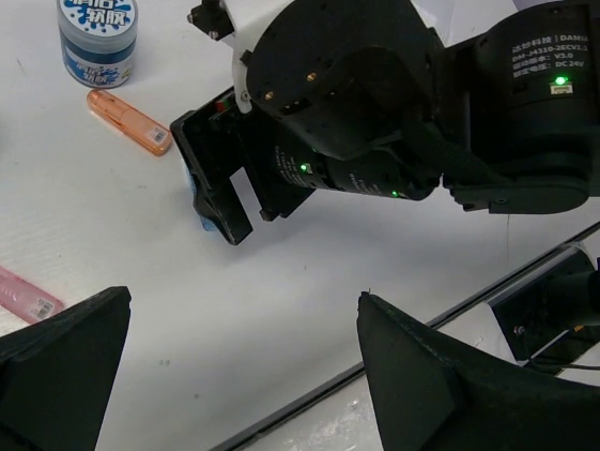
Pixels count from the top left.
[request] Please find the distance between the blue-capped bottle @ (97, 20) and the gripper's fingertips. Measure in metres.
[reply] It's 0.303 m.
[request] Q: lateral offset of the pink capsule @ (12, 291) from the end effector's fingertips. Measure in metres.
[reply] About 0.186 m left, I think.
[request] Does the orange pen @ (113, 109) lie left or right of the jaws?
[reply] It's left for the orange pen @ (113, 109).
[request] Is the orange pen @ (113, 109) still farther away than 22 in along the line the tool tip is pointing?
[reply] no
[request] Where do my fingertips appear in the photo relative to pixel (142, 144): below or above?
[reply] In the photo, the fingertips are below pixel (142, 144).
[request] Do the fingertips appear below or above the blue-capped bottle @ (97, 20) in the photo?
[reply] In the photo, the fingertips are below the blue-capped bottle @ (97, 20).
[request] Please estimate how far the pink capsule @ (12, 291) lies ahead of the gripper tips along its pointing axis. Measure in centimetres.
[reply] 9.8 cm along the approach axis.
